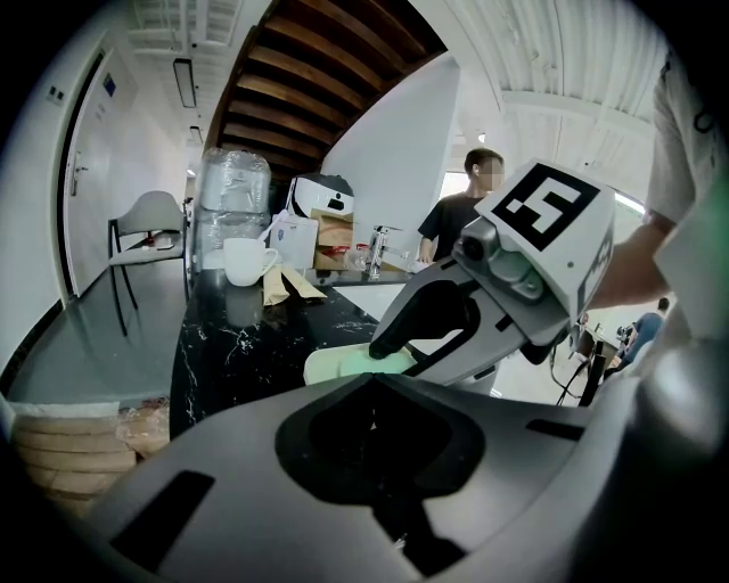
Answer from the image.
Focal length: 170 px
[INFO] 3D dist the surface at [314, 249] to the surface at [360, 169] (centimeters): 101.5
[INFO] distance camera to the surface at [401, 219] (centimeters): 130.6
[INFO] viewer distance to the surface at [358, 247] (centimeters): 144.5
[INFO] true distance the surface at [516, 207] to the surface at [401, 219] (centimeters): 133.9
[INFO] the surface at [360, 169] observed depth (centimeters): 149.6
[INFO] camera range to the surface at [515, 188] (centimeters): 8.7
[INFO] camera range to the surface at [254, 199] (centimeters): 100.8
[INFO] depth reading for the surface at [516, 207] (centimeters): 8.3
